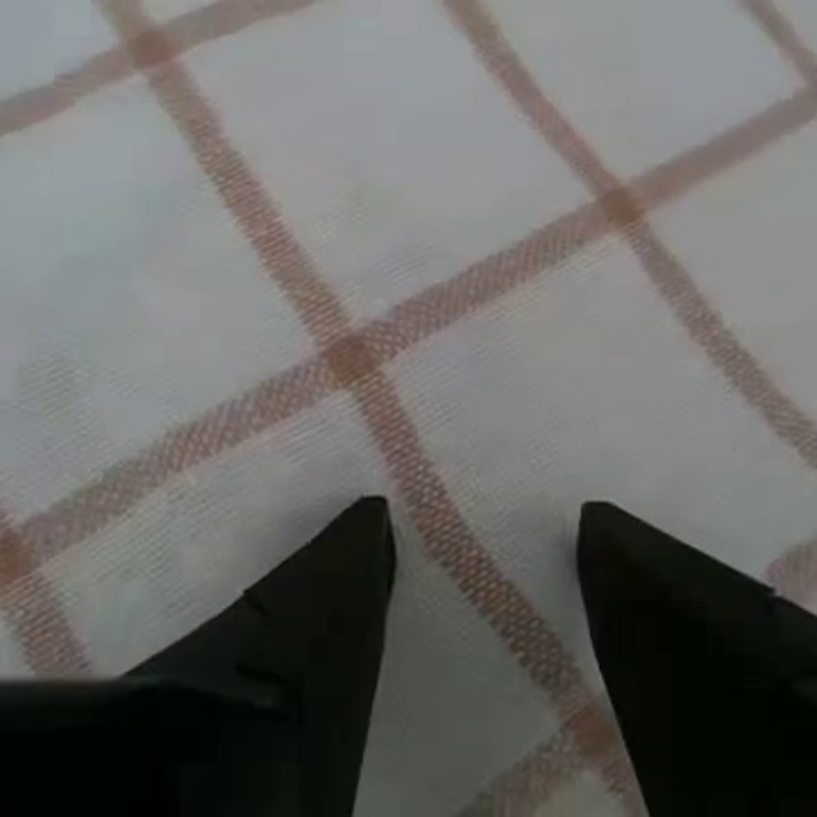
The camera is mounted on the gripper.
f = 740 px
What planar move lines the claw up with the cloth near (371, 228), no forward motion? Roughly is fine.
2 cm left and 4 cm up
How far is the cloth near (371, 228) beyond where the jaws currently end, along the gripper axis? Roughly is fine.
roughly 3 cm
